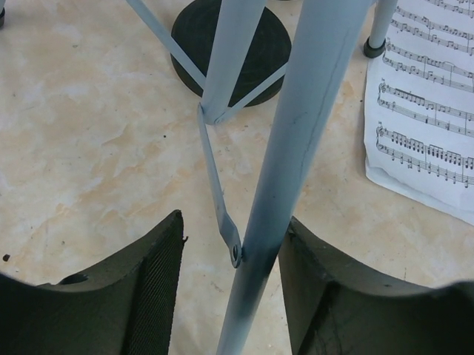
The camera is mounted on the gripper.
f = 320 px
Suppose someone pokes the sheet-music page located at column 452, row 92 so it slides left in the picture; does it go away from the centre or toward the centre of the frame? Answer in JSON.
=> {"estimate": "toward the centre"}
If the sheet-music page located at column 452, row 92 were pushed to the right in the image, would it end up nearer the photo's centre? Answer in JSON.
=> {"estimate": "no"}
